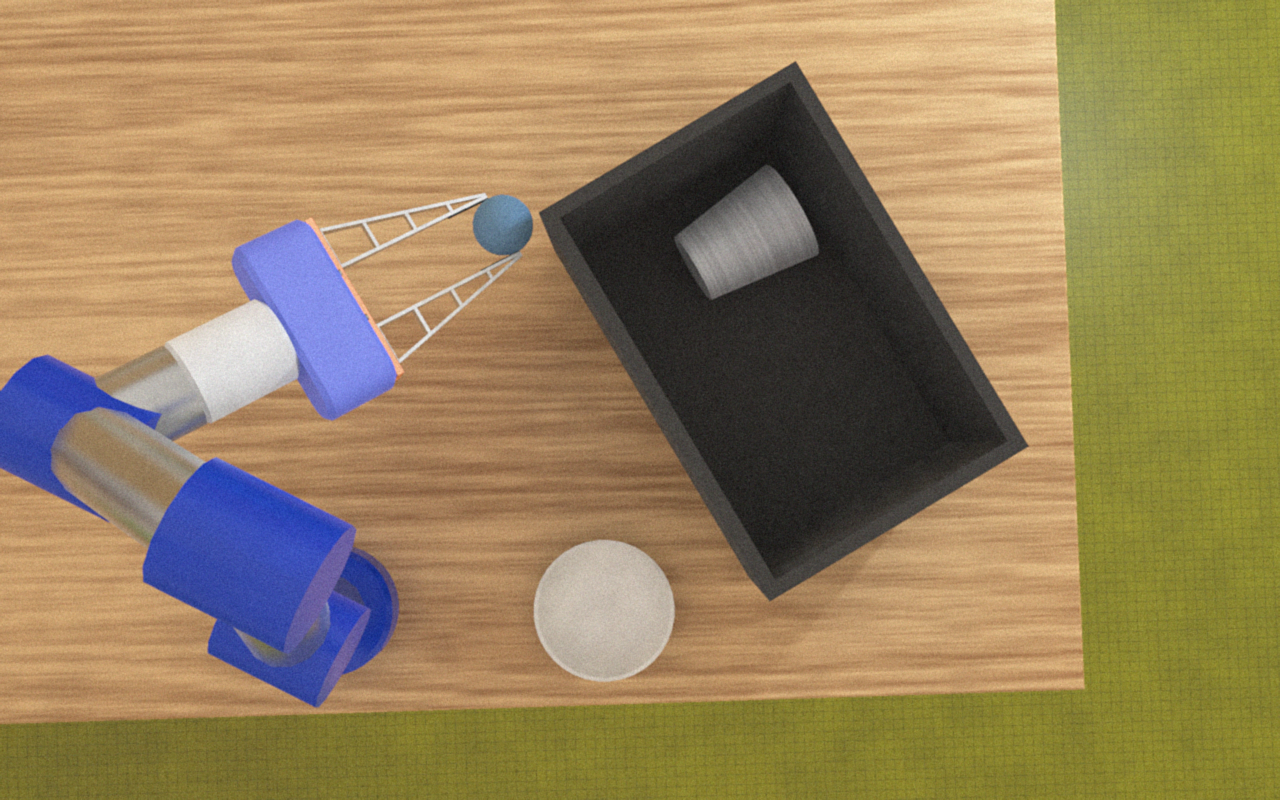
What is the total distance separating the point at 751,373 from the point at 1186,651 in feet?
3.390

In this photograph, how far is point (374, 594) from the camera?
39.86 inches

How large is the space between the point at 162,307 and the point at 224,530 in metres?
0.448

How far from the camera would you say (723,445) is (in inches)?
41.30

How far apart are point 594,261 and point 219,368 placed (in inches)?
13.07

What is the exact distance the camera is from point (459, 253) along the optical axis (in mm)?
1057

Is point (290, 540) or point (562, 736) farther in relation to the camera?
point (562, 736)

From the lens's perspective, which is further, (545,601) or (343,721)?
(343,721)

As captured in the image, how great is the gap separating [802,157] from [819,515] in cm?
27.8

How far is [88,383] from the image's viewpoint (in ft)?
2.641

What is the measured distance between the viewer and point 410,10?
1.065 metres

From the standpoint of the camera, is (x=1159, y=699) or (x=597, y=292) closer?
(x=597, y=292)

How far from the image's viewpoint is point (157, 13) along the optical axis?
1.065 m

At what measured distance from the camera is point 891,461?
1.049m

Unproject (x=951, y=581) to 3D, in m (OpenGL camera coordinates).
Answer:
(0.245, -0.143, -1.048)

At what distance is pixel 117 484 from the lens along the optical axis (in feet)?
2.410

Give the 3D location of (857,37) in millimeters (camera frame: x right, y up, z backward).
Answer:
(174, 289, -1064)
